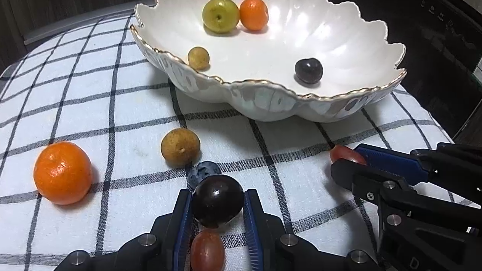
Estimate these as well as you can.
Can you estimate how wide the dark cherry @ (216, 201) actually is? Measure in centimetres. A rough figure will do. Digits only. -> 3
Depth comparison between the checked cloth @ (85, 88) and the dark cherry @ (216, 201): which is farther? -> checked cloth
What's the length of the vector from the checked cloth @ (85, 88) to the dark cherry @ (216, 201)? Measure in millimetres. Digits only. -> 200
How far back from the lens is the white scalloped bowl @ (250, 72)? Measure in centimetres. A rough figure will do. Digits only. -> 23
